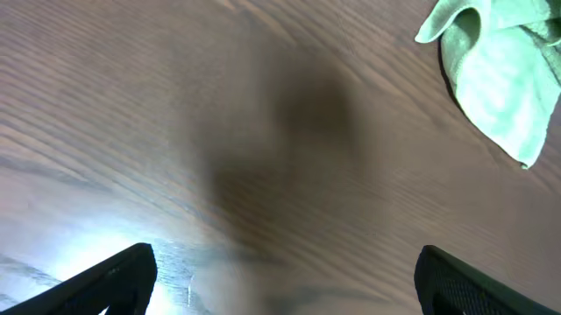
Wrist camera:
Q1. Say the move that gets the fingers lined up with the cloth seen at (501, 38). (Unit: inches) A rough figure will do.
A1. right by 10in; up by 2in

Q2. how far is the cloth in front of gripper along the direction its pointing
(Unit: inches) A rough figure will do.
A2. ~12in

